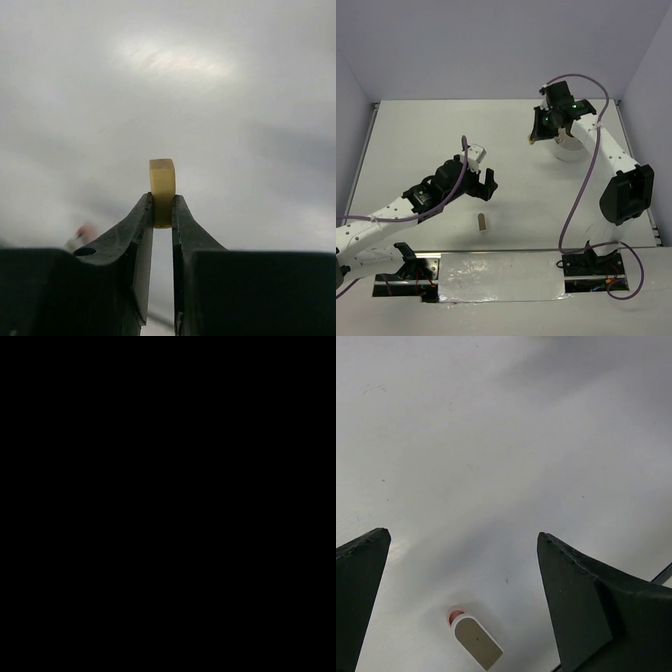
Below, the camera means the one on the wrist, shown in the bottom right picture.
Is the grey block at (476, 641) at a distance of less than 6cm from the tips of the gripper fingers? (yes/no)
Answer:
no
